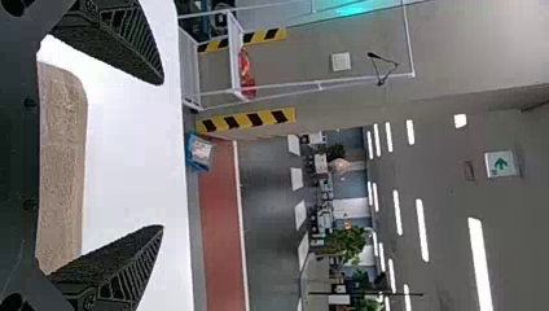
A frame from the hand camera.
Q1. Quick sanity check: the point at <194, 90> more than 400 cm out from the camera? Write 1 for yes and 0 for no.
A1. 0

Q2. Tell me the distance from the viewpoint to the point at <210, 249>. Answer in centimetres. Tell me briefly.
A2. Roughly 246 cm from the viewpoint.

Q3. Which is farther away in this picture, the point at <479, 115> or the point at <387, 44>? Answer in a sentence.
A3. The point at <479, 115> is deeper.

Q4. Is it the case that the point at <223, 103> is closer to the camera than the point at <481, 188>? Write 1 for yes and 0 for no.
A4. 1

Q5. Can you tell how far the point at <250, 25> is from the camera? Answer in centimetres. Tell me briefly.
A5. Depth: 216 cm.

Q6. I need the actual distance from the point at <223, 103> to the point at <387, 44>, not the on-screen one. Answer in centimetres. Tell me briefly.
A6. Around 125 cm, point to point.

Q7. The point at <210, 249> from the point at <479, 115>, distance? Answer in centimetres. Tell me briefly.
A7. Estimated: 323 cm.

